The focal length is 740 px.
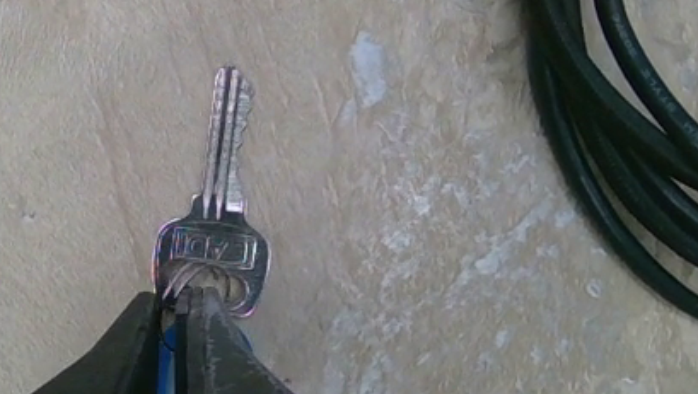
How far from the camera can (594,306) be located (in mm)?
190

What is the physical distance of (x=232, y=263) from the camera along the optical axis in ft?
0.510

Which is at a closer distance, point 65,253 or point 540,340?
point 65,253

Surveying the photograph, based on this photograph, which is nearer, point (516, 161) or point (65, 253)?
point (65, 253)

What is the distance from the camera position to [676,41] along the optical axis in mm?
196

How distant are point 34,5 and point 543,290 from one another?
0.132 meters

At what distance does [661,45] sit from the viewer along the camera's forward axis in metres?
0.195

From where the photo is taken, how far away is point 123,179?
0.147 m

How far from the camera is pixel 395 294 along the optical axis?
0.171m

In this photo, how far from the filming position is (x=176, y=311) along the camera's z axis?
0.144 meters

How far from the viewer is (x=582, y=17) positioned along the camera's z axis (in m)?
0.181

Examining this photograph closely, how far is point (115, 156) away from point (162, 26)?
0.029m

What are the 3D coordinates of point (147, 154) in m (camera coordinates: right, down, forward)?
(-0.042, -0.009, 0.149)

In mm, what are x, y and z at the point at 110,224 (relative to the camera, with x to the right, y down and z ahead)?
(-50, 6, 147)

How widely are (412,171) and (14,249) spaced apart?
0.089 metres

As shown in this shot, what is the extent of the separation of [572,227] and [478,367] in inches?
1.59

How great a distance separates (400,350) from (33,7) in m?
0.109

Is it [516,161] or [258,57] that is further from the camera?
[516,161]

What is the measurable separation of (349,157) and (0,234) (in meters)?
0.076

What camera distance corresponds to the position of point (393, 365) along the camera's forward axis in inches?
6.75

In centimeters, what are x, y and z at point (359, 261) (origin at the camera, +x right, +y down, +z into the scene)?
(0.1, 1.4, 16.7)
